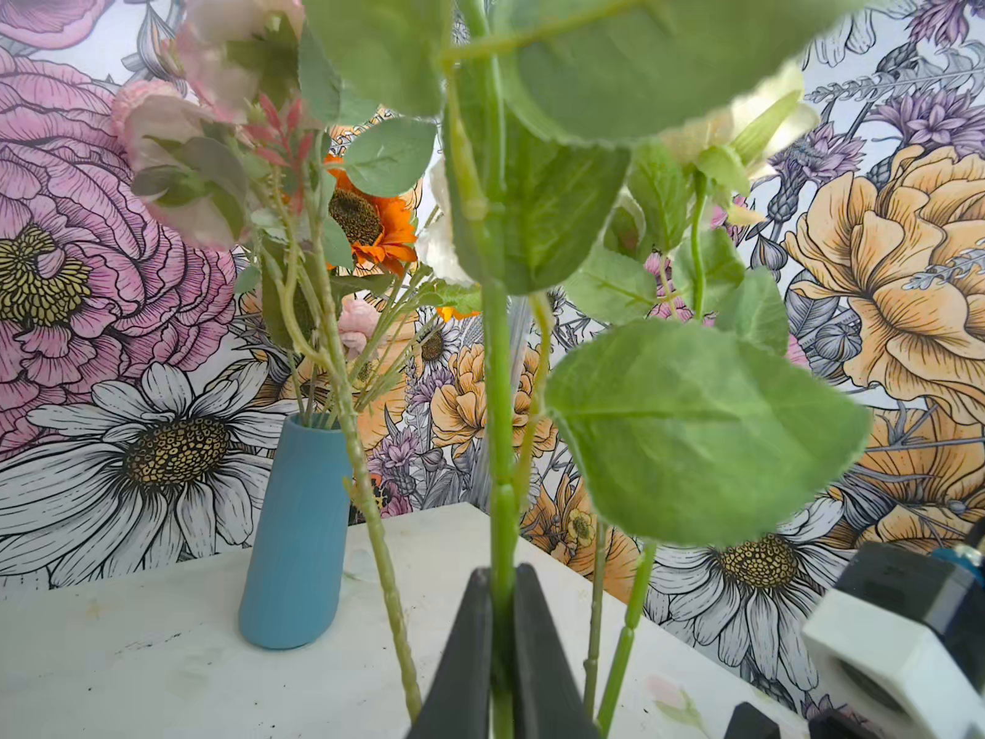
Starting at the orange sunflower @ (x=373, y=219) in the picture, would you move down or up to reach the blue vase? down
Quick one: is the orange sunflower right or left of the gripper in the frame? left
is the robot hand on the right or left of the blue vase in this shot? right
